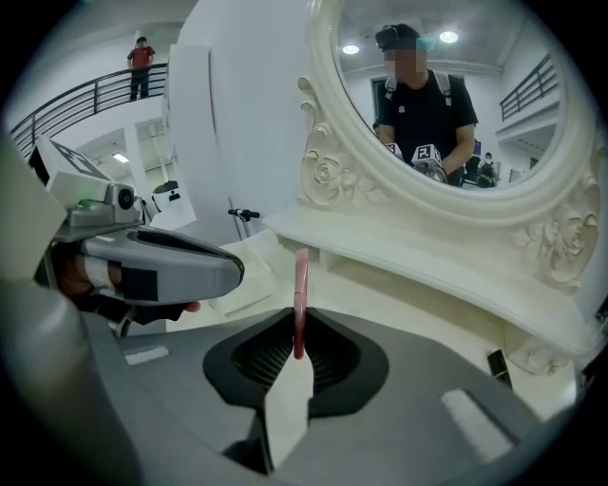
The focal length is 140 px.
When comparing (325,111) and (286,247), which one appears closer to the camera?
(325,111)

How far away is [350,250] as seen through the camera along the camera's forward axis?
20.6 centimetres

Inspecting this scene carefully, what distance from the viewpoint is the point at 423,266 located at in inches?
6.13

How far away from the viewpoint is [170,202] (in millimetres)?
1557

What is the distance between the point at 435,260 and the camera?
161 mm

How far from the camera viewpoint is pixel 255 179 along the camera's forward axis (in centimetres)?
58.2

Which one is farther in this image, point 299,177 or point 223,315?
point 299,177

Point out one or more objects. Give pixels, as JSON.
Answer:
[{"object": "mirror", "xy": [446, 95]}, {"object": "thin pink makeup stick", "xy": [300, 285]}]

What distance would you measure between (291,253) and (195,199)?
769 mm

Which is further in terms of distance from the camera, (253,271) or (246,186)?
(246,186)

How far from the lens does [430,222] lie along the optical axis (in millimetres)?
197

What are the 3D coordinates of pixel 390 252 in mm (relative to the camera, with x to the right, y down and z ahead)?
(131, 19, 192)

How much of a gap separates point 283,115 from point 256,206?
1.346 ft

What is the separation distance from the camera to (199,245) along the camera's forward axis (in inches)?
3.85

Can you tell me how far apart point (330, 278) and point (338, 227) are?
104mm

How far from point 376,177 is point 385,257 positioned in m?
0.146

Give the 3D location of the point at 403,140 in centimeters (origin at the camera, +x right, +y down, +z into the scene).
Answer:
(17.9, -17.5, 19.4)

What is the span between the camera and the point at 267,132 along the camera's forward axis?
42.0cm
